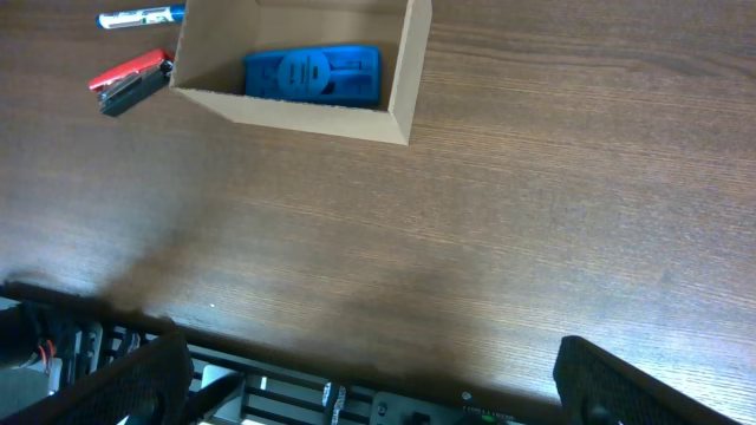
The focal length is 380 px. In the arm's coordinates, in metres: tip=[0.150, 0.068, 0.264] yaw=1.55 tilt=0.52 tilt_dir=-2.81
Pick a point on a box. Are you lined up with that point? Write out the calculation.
Box: pixel (232, 28)
Spot straight below the gripper: (431, 263)
Gap right in the picture ≈ -0.192 m
Gap up in the picture ≈ 0.227 m
Picture right, in the arm's axes = (cos(yaw), sin(yaw)) = (cos(1.55), sin(1.55)) = (0.021, 1.000)
Picture up, in the arm's axes = (-sin(yaw), cos(yaw)) = (-1.000, 0.021)
Move = gap right × picture right + gap up × picture up = -0.192 × (0.021, 1.000) + 0.227 × (-1.000, 0.021) = (-0.231, -0.187) m
Target = tip + move = (0.150, 0.068) + (-0.231, -0.187) = (-0.081, -0.119) m
Length of the move = √((-0.231)² + (-0.187)²) = 0.297 m
Lined up (within 0.02 m)? 0.297 ≥ 0.02, so no
